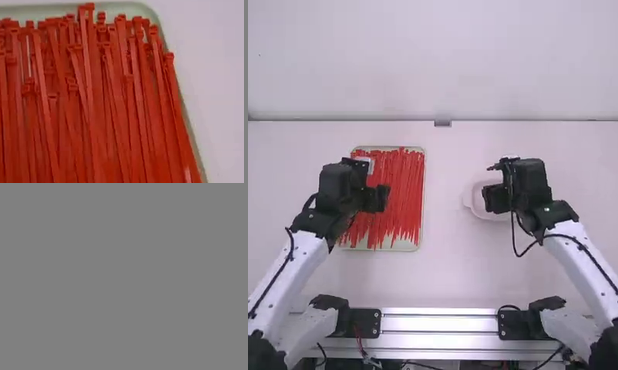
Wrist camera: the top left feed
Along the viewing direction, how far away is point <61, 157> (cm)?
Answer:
Point <61, 157> sits about 27.1 centimeters away.
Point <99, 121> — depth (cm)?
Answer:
Somewhere near 29.5 centimeters.
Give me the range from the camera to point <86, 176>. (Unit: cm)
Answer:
26.8 centimeters, roughly.
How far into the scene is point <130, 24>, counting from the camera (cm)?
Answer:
36.6 centimeters.
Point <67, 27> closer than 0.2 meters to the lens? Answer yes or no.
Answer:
No.
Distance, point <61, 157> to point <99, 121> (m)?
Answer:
0.051 meters or so.
